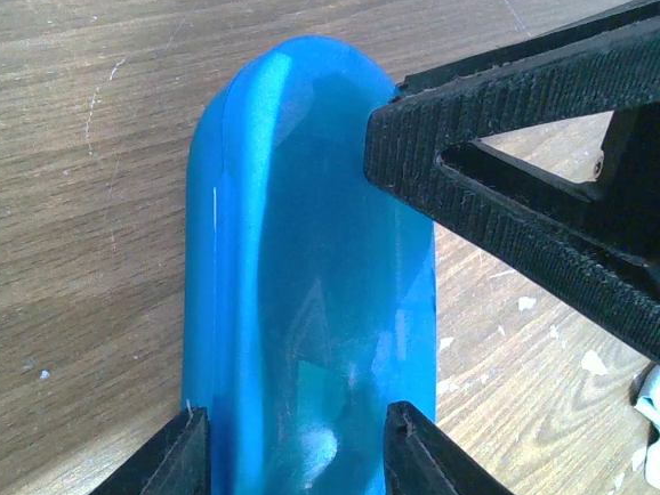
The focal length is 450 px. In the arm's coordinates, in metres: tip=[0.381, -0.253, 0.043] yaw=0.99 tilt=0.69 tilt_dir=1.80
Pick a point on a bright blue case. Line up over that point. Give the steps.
Bright blue case: at (311, 302)
Spot straight below the gripper: (296, 434)
Error right in the image ≈ 0.004 m
Error up in the image ≈ 0.027 m
Image right, in the arm's axes = (cos(yaw), sin(yaw)) = (cos(0.99), sin(0.99)) = (0.549, 0.836)
Image up, in the arm's axes = (-sin(yaw), cos(yaw)) = (-0.836, 0.549)
Move = error right × image right + error up × image up = 0.004 × (0.549, 0.836) + 0.027 × (-0.836, 0.549) = (-0.020, 0.018) m
Goal = tip + move = (0.381, -0.253) + (-0.020, 0.018) = (0.361, -0.235) m
Distance to move = √((-0.020)² + 0.018²) = 0.027 m
Lined up already (within 0.02 m)? 0.027 ≥ 0.02, so no
